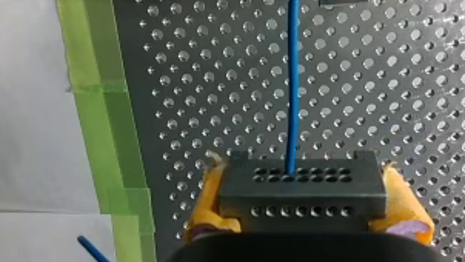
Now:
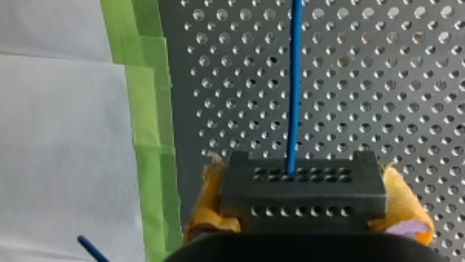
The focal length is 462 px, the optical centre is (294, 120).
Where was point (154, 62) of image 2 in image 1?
[139, 210]
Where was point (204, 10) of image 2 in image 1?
[183, 161]
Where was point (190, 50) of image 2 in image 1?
[171, 196]
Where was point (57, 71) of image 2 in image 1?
[47, 224]
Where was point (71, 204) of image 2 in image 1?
out of view
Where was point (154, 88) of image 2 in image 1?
[139, 233]
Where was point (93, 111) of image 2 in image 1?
[80, 259]
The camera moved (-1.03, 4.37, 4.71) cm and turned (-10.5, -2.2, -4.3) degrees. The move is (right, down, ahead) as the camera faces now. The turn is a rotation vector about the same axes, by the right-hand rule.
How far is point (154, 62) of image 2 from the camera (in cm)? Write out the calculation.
Same point in image 1: (139, 210)
Lens distortion: small
Without the rotation = (139, 210) rotated by (10.5, 2.2, 4.3) degrees = (158, 113)
Parallax in y = 113 - 62 = 51 px
Pixels from centre = 113 - 120 = -7 px
Depth = (focal length * move down - pixels from centre * move ahead) / parallax = (462 * 4.37 - (-7) * 4.71) / 51 = (2018.94 - (-32.97)) / 51 = 2051.91 / 51 = 40.2 cm
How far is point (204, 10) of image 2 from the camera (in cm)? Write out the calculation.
Same point in image 1: (183, 161)
Lens distortion: small
Without the rotation = (183, 161) rotated by (10.5, 2.2, 4.3) degrees = (202, 68)
Parallax in y = 68 - 10 = 58 px
Pixels from centre = 68 - 120 = -52 px
Depth = (focal length * move down - pixels from centre * move ahead) / parallax = (462 * 4.37 - (-52) * 4.71) / 58 = (2018.94 - (-244.92)) / 58 = 2263.86 / 58 = 39.0 cm
